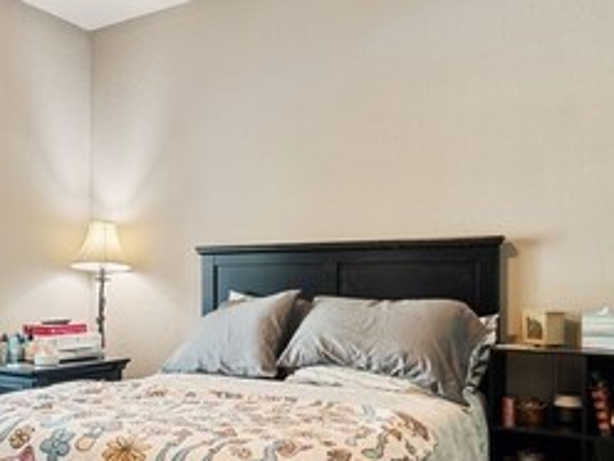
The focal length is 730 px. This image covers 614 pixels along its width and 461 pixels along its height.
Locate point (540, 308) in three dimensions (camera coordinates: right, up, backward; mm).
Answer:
(969, -356, -3538)

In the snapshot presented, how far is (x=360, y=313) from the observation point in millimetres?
3315

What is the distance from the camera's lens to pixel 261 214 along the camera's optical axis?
4163mm

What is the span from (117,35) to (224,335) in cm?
230

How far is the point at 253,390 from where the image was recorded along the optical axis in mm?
2851

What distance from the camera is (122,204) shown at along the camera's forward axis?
455 cm

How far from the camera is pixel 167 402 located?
244cm

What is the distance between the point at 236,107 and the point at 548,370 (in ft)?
6.86

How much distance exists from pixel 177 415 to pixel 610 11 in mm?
2548

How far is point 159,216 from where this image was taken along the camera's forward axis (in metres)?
4.44

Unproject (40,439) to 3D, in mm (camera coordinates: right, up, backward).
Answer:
(-732, -582, -1895)

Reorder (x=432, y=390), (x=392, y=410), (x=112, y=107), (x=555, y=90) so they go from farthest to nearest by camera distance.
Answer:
(x=112, y=107) → (x=555, y=90) → (x=432, y=390) → (x=392, y=410)

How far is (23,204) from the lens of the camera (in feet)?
13.5

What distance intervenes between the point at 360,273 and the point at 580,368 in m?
1.01

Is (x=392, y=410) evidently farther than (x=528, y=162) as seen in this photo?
No

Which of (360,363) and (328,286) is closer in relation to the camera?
(360,363)

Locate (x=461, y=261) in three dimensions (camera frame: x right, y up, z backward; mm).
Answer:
(650, -152, -3561)

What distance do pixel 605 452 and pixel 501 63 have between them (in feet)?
5.70

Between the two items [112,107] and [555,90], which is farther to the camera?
[112,107]

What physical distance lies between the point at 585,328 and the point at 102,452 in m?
2.13

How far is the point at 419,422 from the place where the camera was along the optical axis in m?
2.40

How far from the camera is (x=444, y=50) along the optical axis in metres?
3.82

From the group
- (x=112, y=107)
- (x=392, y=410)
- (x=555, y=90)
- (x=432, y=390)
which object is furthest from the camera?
(x=112, y=107)
